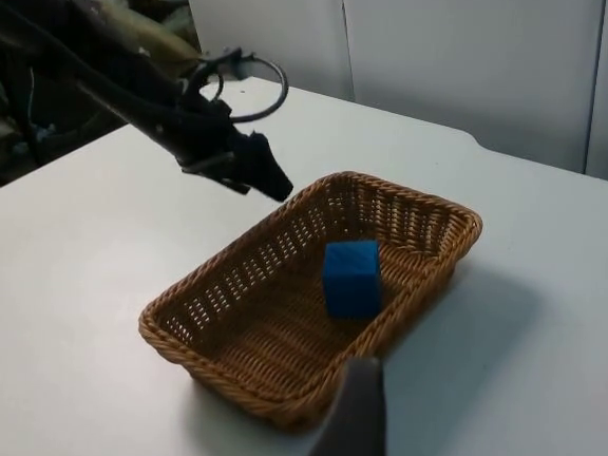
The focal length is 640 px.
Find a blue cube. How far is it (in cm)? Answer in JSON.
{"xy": [350, 274], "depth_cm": 57.9}
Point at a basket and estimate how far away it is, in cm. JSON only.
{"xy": [245, 322], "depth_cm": 62.2}
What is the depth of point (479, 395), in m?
0.532
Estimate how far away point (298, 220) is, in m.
0.684
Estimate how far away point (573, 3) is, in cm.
76.0
